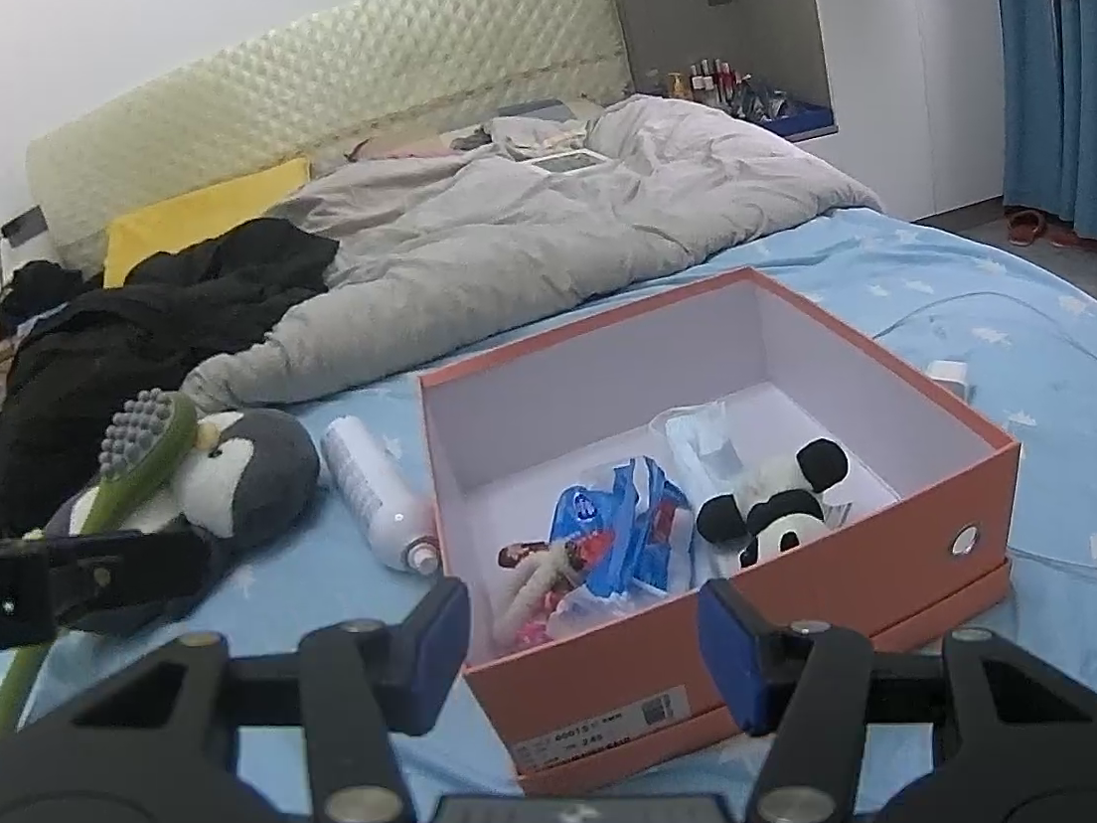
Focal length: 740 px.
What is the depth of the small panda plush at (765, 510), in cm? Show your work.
Actual size ≈ 9.8 cm
Edge pixels: (705, 538), (847, 473)
Apparent size = √((847 − 705)² + (538 − 473)²) = 156 px
Distance = focal length × actual size / apparent size = 740 × 9.8 / 156 = 46.5 cm
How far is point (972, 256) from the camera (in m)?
0.818
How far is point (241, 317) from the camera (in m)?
0.890
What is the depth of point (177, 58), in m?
1.759
